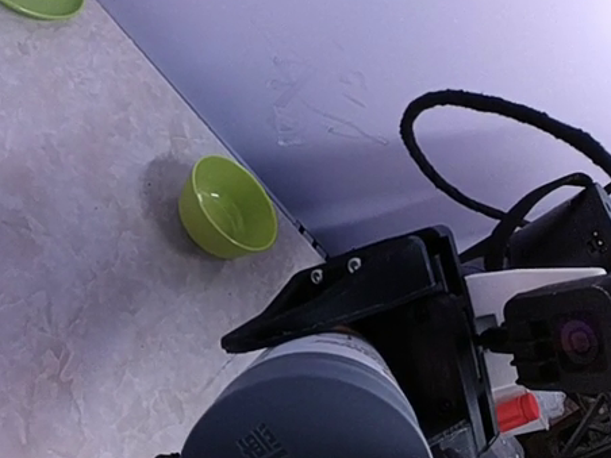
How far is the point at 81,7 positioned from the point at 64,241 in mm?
318

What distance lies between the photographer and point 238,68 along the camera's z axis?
25.29 inches

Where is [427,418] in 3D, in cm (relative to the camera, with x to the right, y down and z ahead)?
(4.9, 7.5, 17.7)

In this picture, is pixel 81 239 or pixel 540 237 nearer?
pixel 540 237

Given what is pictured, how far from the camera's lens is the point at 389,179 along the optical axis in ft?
2.200

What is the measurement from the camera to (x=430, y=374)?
0.178 meters

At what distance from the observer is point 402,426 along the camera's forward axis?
8.2cm

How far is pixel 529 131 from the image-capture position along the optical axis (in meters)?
0.582

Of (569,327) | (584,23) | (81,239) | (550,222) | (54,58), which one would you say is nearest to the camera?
(569,327)

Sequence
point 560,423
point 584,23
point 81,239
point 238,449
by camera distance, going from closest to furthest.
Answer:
point 238,449 < point 81,239 < point 584,23 < point 560,423

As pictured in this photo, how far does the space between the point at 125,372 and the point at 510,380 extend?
274 mm

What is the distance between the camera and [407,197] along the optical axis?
677 millimetres

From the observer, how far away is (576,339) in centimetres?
12.8

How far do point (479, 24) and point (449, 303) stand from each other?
1.605 feet

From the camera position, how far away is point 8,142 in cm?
34.6

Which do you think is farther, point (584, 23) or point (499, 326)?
point (584, 23)

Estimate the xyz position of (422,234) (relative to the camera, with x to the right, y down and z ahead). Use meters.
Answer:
(0.047, 0.002, 0.187)

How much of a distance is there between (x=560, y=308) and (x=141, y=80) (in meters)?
0.532

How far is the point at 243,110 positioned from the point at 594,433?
12.926 feet

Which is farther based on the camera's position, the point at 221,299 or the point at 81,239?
the point at 221,299

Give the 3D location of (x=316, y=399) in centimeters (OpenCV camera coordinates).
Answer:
(0.2, 3.1, 8.4)

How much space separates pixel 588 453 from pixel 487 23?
368.2 cm

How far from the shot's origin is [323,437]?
8.2 centimetres
